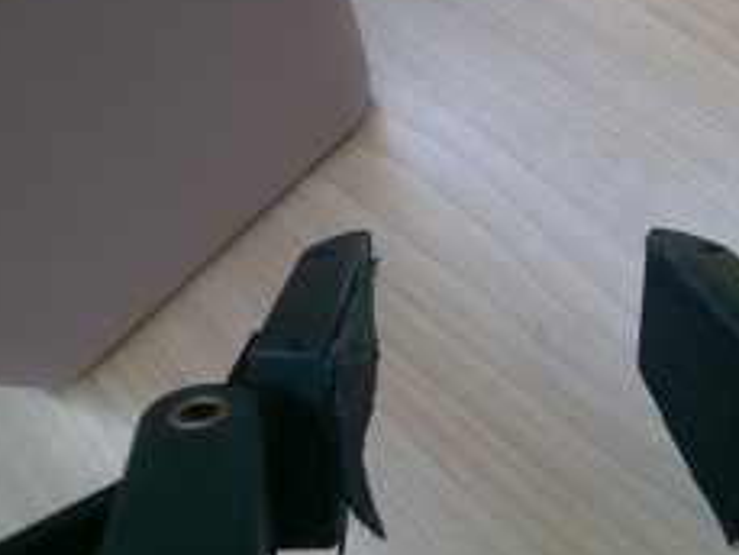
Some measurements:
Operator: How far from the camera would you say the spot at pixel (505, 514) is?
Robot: 190 mm.
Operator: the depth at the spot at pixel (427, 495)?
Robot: 195 mm.
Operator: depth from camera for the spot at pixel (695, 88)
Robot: 218 mm.
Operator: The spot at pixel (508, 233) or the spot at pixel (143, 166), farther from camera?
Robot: The spot at pixel (508, 233).
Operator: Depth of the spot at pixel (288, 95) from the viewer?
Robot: 196 mm.
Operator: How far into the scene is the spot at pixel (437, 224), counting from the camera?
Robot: 220 mm.
